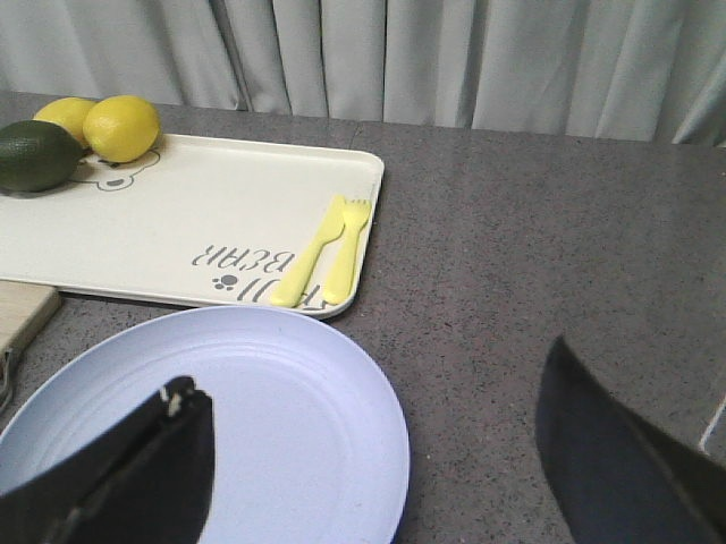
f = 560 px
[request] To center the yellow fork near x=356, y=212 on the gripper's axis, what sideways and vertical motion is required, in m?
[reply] It's 0.009 m to the left and 0.072 m down in the gripper's frame.
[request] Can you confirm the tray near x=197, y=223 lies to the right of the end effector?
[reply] No
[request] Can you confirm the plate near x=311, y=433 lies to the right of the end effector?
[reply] No
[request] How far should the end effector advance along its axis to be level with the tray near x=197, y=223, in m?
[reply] Around 0.399 m to go.
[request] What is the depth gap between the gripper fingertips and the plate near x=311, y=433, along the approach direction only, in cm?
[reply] Close to 18.7 cm.
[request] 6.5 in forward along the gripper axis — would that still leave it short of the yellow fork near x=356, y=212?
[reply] Yes
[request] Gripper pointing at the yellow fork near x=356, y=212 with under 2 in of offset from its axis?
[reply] No
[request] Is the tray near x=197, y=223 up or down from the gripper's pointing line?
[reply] For pointing at the tray near x=197, y=223, the required vertical shift in the tool frame is down.
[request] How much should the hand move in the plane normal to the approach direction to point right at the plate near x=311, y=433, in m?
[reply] The alignment correction needed for the plate near x=311, y=433 in the gripper's frame is 0.034 m to the left and 0.150 m down.
